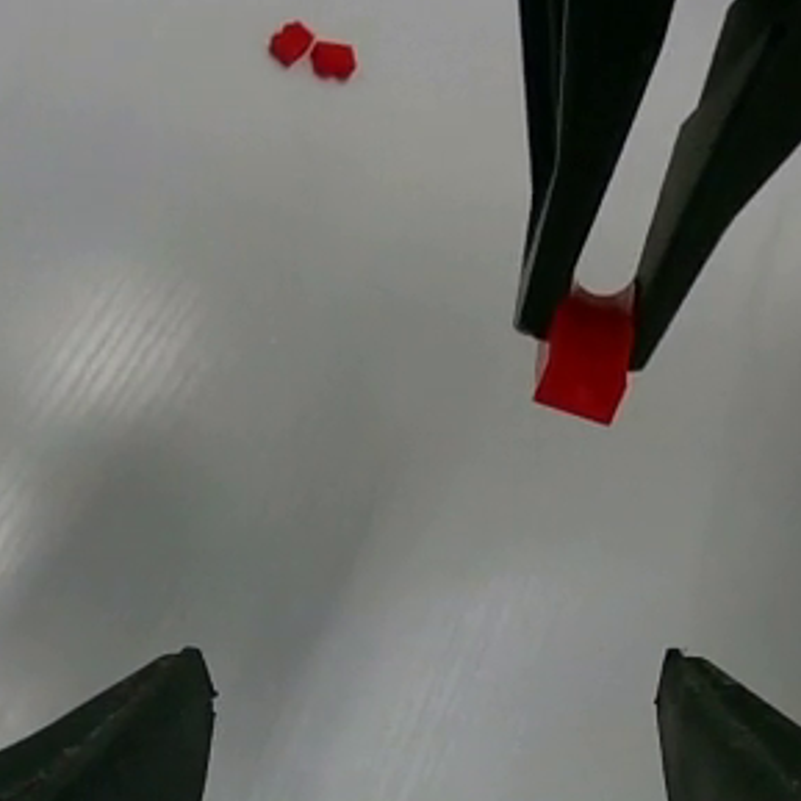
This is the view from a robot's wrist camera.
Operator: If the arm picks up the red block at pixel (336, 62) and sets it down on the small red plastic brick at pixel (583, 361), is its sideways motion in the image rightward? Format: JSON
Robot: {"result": "yes"}
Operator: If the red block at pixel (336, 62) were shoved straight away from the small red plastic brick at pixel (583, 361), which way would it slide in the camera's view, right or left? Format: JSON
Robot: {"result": "left"}
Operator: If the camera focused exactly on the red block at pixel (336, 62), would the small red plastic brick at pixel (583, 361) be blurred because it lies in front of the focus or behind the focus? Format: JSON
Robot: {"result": "in front of the focus"}
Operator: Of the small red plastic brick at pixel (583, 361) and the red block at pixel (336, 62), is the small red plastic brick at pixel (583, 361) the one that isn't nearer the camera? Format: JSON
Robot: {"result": "no"}
